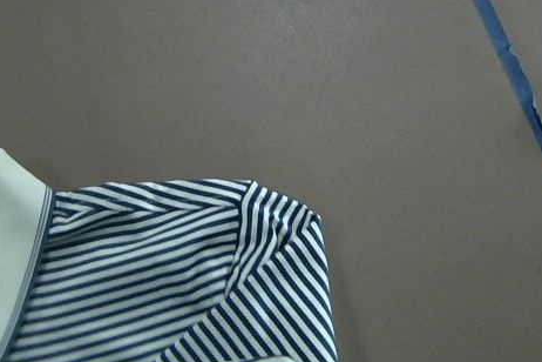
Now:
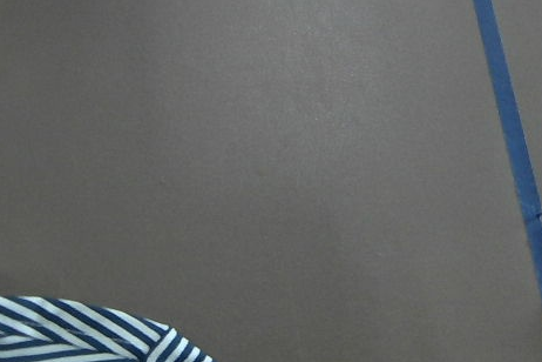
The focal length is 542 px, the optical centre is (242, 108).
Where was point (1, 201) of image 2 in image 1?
[102, 123]
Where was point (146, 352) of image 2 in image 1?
[239, 199]
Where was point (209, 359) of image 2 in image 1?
[285, 197]
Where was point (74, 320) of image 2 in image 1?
[180, 192]
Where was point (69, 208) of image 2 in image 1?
[155, 117]
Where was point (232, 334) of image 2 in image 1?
[298, 177]
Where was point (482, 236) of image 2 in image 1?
[468, 71]
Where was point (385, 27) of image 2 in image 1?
out of view
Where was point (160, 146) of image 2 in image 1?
[210, 59]
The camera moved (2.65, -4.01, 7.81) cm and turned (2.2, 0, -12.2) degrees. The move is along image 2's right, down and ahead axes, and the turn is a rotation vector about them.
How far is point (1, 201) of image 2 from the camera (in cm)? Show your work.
Match in image 1: (102, 123)
Lens distortion: small
Without the rotation = (102, 123) rotated by (-2.2, 0, 12.2) degrees = (100, 114)
Disparity in x = 100 - 1 = 99 px
Pixels from centre = 100 - 242 = -142 px
Depth = (focal length · move right - pixels from centre · move ahead) / disparity = (542 · 2.65 - (-142) · 7.81) / 99 = (1436.3 - (-1109.02)) / 99 = 2545.32 / 99 = 25.7 cm
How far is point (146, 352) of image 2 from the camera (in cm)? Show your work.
Match in image 1: (239, 199)
Lens distortion: small
Without the rotation = (239, 199) rotated by (-2.2, 0, 12.2) degrees = (217, 218)
Disparity in y = 218 - 352 = -134 px
Pixels from centre = 218 - 108 = 110 px
Depth = (focal length · move down - pixels from centre · move ahead) / disparity = (542 · (-4.01) - 110 · 7.81) / (-134) = (-2173.42 - 859.1) / (-134) = -3032.52 / (-134) = 22.6 cm
